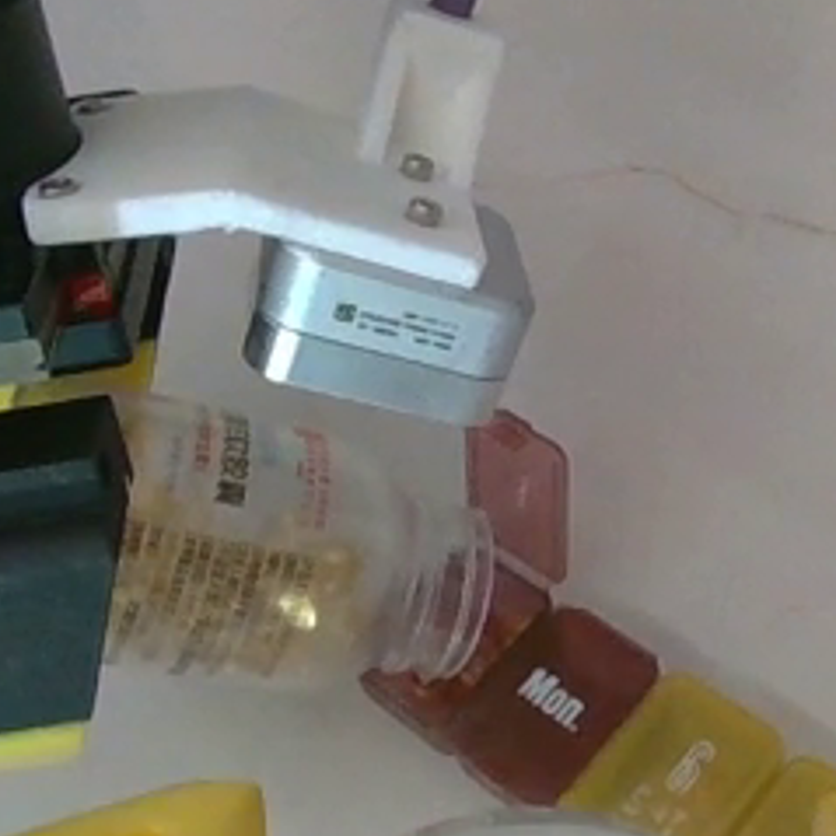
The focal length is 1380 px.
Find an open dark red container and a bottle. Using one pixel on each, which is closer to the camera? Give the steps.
Open dark red container: at (463, 711), depth: about 27.3 cm
Bottle: at (253, 557), depth: about 23.7 cm
Compare the depths: 23.7 < 27.3
Closer to the camera: bottle
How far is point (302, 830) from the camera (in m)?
0.285
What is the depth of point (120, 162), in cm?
21.0
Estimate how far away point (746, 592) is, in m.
0.305
